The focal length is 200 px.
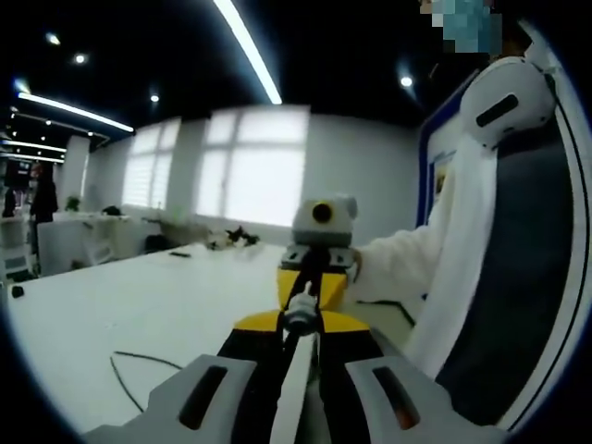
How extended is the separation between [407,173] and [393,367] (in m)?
2.734

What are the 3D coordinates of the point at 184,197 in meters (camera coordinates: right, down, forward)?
(-1.758, -0.403, 2.629)

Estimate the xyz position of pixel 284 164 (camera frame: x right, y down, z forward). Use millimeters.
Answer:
(-187, -773, 2458)

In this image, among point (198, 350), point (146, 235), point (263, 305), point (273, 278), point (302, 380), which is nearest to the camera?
point (302, 380)

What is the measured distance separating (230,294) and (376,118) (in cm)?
267.6

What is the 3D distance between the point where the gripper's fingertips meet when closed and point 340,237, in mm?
143

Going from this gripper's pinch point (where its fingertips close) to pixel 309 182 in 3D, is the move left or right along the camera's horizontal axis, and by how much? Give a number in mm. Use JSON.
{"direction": "right", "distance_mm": 130}

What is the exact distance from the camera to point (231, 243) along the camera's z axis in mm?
1751

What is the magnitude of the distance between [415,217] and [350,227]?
2.534 meters

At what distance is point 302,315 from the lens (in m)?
0.110

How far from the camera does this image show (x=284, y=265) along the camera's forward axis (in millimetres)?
197

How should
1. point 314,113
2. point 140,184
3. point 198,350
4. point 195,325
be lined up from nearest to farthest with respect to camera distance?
1. point 198,350
2. point 195,325
3. point 314,113
4. point 140,184

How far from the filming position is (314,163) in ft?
7.923

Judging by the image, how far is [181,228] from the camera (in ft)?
7.198

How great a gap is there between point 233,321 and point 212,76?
294.5 centimetres

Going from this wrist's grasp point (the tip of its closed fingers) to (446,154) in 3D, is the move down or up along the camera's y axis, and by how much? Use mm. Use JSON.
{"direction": "up", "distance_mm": 782}

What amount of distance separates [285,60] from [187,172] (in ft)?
6.999

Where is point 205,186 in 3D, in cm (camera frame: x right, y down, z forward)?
(-135.2, -54.2, 258.4)

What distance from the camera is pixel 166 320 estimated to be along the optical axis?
49.6 centimetres

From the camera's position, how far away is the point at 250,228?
100.43 inches

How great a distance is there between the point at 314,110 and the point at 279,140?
0.642 meters

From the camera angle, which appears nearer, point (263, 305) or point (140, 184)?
point (263, 305)

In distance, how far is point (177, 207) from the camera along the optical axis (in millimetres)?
2651

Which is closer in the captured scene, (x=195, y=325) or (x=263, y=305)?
(x=195, y=325)

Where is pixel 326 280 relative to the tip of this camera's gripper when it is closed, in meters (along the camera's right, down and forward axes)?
(0.021, -0.009, 0.049)

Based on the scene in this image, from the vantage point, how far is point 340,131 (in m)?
2.349

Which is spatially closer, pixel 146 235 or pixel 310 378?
pixel 310 378
